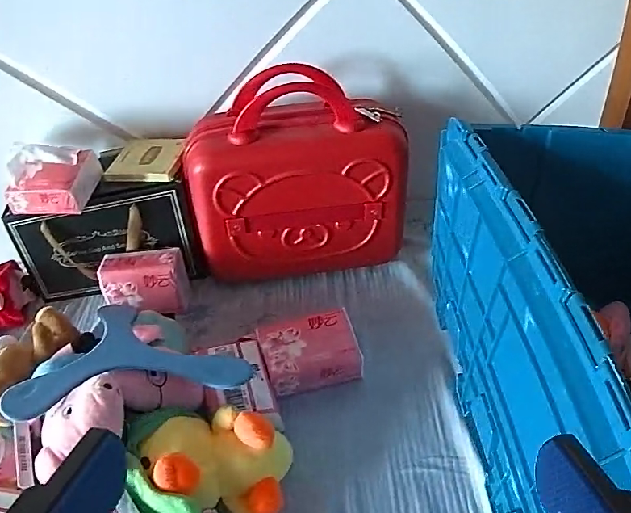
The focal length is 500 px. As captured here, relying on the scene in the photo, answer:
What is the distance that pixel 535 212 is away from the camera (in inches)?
22.10

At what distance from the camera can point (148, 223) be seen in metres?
0.666

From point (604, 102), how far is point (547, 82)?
0.490 feet

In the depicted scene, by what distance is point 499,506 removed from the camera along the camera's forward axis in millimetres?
391

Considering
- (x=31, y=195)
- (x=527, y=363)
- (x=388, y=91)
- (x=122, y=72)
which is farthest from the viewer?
(x=388, y=91)

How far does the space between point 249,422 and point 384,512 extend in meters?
0.182

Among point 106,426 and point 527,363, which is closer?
point 527,363

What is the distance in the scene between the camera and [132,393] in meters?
0.474

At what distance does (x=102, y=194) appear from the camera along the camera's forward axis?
0.632 metres

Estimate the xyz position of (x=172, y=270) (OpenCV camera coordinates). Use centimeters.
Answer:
(-19.4, 1.7, 65.4)

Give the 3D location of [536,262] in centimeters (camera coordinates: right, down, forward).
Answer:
(16.1, 0.3, 33.8)

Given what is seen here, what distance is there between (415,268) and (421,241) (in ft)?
0.208

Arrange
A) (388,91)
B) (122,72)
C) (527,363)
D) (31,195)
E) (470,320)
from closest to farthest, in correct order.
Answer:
(527,363)
(470,320)
(31,195)
(122,72)
(388,91)

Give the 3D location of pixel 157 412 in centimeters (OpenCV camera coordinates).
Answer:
(-16.4, 15.9, 47.7)

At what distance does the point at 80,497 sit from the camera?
85 mm

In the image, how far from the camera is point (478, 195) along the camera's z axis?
41.9 cm

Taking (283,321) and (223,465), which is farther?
(283,321)

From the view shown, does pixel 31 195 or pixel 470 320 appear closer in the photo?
pixel 470 320

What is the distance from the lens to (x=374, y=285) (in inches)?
28.82

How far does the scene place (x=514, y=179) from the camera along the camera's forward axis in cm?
53.4

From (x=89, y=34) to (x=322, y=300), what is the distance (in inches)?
20.23

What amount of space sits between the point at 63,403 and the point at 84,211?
0.301 m

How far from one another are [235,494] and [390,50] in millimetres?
627
